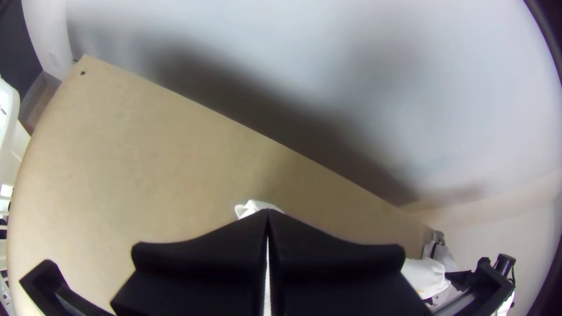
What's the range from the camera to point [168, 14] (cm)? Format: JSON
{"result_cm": 29.2}
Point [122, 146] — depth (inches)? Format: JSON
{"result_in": 6.7}
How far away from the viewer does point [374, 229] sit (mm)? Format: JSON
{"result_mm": 332}
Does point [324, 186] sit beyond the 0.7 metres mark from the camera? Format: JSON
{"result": false}
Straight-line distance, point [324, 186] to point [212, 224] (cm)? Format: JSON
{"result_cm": 17.0}
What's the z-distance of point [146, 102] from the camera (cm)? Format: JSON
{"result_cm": 19.3}
